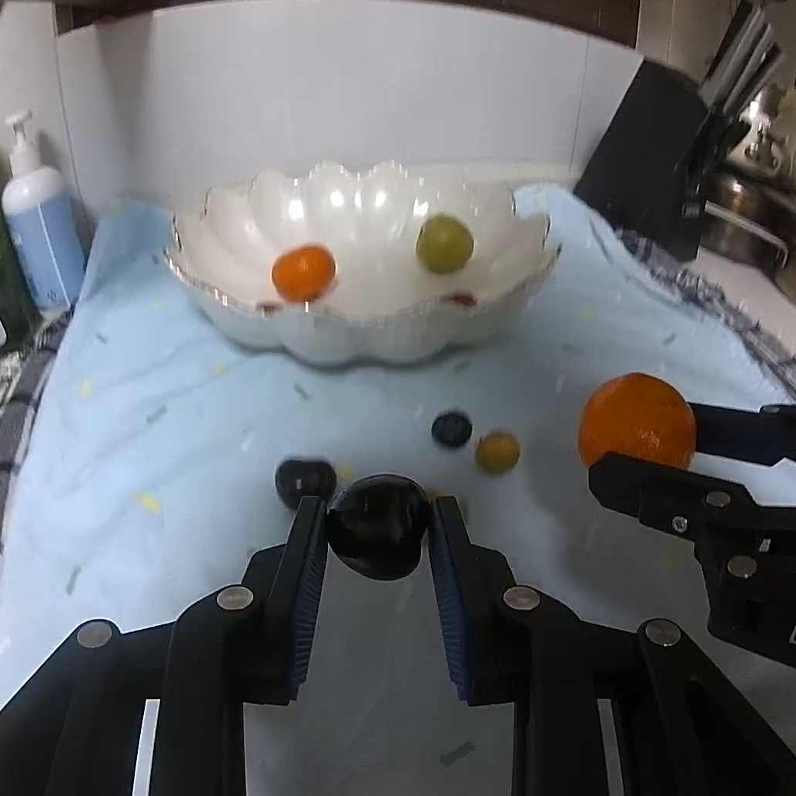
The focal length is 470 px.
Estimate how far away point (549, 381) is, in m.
0.30
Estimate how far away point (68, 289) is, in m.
0.34
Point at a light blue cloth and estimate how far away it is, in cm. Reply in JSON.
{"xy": [145, 496], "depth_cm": 21.9}
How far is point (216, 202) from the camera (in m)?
0.37
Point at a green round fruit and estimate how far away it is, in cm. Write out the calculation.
Pixel: (444, 242)
Opposite edges: (419, 236), (471, 254)
Apparent size = sqrt((471 - 419)**2 + (254 - 236)**2) = 55 px
True size ~ 4.5 cm
Distance = focal length * true size / apparent size = 470 * 4.5 / 55 = 38.5 cm
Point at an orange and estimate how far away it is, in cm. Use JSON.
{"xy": [637, 416], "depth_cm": 13.7}
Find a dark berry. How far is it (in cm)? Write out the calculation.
Pixel: (299, 479)
Opposite edges: (275, 487), (335, 474)
Apparent size = sqrt((335 - 275)**2 + (487 - 474)**2) = 61 px
True size ~ 2.9 cm
Distance = focal length * true size / apparent size = 470 * 2.9 / 61 = 22.3 cm
